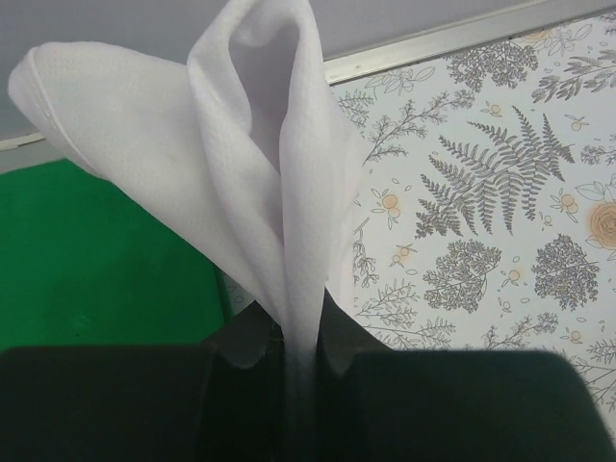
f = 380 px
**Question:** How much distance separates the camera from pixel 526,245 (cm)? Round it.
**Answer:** 32

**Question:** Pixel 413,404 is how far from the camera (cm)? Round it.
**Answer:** 3

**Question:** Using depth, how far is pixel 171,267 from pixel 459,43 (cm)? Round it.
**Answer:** 30

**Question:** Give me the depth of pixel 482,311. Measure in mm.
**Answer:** 311

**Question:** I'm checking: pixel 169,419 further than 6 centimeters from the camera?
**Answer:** No

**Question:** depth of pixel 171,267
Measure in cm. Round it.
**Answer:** 27

